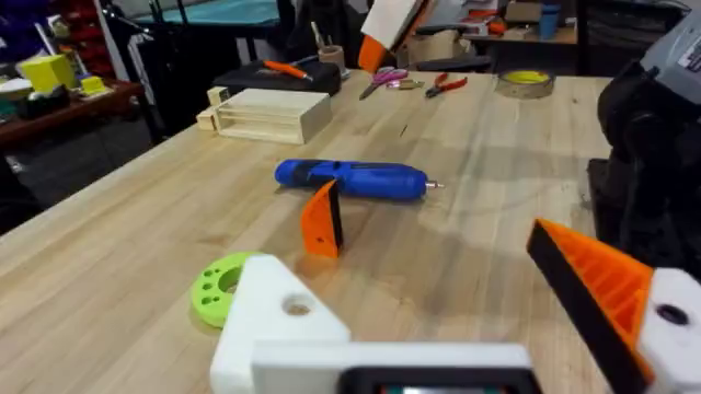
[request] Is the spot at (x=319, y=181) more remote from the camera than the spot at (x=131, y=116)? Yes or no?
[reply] no
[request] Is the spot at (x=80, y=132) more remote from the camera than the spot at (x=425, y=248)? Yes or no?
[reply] yes
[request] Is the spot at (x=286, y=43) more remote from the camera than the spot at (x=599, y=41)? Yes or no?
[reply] yes
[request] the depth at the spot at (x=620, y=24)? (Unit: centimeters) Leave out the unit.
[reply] 126
